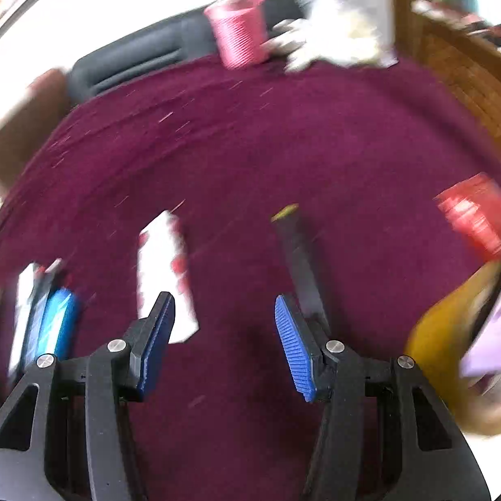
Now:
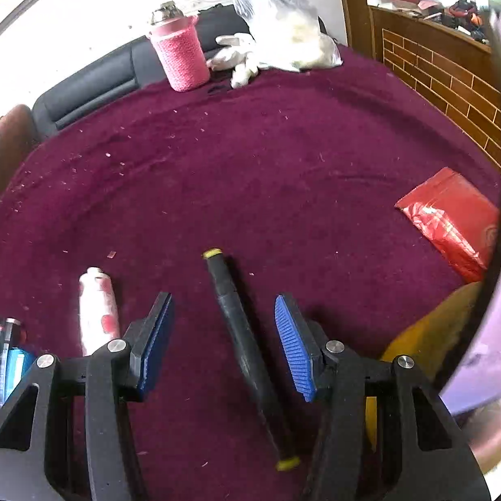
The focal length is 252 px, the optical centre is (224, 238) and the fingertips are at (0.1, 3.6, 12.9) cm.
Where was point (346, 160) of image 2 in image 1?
[395, 152]
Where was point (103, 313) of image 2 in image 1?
[174, 256]
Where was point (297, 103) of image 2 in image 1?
[352, 95]
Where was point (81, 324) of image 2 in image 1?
[138, 273]
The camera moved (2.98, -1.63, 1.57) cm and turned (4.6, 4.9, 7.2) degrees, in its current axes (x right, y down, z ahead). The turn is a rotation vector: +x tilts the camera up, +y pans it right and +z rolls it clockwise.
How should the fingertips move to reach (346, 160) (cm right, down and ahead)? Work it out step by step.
In image 1: (395, 152)
Lens distortion: too large to triangulate
Depth by eye ≈ 19.9 cm
Right of the camera ≈ 10.9 cm
Down from the camera ≈ -7.0 cm
Offset = (right, down, depth) − fingertips = (10.9, -7.0, 19.9) − (0.1, 3.6, 12.9) = (10.8, -10.6, 7.0) cm
Between the fingers? no
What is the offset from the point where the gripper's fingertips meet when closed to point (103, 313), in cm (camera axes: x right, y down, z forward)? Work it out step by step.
In image 1: (174, 256)
Lens distortion: too large to triangulate
Depth by eye ≈ 16.5 cm
Right of the camera ≈ -8.9 cm
Down from the camera ≈ 5.6 cm
Offset = (right, down, depth) − fingertips = (-8.9, 5.6, 16.5) − (0.1, 3.6, 12.9) = (-9.0, 2.0, 3.6) cm
Between the fingers? no
